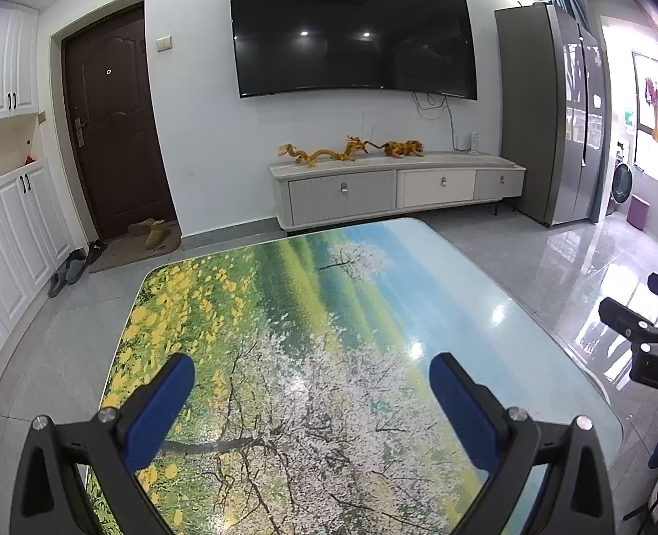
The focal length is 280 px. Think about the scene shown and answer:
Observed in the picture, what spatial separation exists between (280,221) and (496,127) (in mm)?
1856

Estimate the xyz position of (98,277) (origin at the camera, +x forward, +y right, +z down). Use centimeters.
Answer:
(137.5, -150.6, 5.5)

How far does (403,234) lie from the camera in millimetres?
537

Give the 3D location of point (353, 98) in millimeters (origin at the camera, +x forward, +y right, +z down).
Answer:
(1388, 153, -965)

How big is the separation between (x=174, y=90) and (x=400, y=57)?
50.11 inches

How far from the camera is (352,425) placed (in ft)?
0.746

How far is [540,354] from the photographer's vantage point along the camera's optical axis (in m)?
0.263

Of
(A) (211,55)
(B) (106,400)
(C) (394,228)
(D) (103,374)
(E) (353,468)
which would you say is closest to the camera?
(E) (353,468)

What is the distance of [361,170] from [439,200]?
0.571m

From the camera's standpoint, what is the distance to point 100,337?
0.939 m

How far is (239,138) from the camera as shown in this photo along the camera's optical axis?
1.337 meters

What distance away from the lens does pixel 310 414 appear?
0.240 m

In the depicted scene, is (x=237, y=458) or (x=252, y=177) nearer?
(x=237, y=458)

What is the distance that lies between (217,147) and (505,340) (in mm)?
1508

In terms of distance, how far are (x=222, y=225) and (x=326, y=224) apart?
63.2 cm

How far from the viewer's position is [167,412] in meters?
0.075

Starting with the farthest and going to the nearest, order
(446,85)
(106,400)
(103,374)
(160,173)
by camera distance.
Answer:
(160,173), (446,85), (103,374), (106,400)

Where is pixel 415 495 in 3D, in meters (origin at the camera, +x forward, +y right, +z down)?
(0.163, 0.074, 0.183)

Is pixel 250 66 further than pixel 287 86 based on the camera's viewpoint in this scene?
No

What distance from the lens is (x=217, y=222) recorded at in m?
1.545

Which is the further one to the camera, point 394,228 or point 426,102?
point 426,102

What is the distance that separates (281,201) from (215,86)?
735mm

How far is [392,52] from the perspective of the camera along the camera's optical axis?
123.7 centimetres
